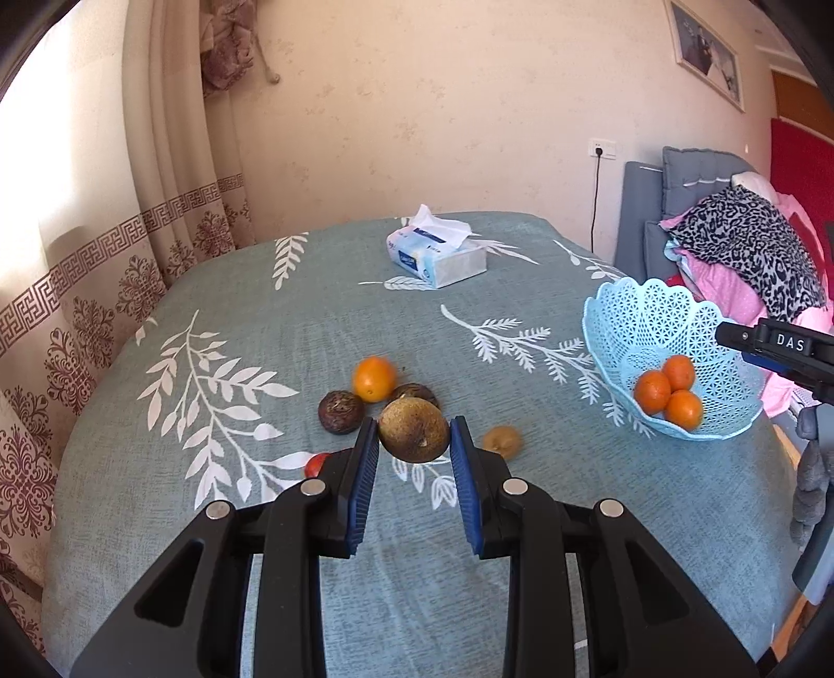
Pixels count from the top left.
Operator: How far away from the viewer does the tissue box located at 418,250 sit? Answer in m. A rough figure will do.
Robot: approx. 0.42 meters
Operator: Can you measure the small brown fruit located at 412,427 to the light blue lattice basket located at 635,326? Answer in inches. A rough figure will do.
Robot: approx. 13 inches
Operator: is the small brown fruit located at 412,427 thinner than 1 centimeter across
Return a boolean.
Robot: false
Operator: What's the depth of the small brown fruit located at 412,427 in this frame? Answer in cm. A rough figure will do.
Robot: approx. 11 centimeters
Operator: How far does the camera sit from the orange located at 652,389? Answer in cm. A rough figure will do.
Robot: approx. 21 centimeters
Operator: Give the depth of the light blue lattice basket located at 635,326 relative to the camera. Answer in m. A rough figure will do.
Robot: approx. 0.30 meters
